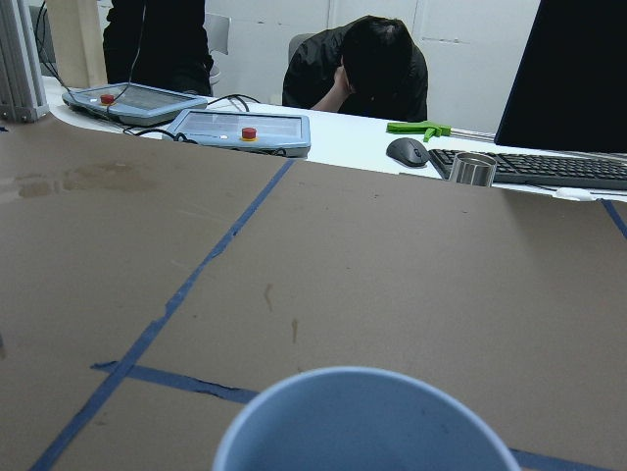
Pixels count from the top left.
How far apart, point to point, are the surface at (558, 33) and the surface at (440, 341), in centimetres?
I'd say 45.5 centimetres.
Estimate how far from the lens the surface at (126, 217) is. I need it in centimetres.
The depth is 43.9 centimetres.
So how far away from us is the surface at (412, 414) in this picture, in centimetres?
About 14.4 centimetres.
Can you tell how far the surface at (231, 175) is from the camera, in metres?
Estimated at 0.556 metres.
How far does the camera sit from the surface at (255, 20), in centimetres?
Roughly 238.5 centimetres from the viewpoint.
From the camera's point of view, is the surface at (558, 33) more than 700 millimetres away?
No
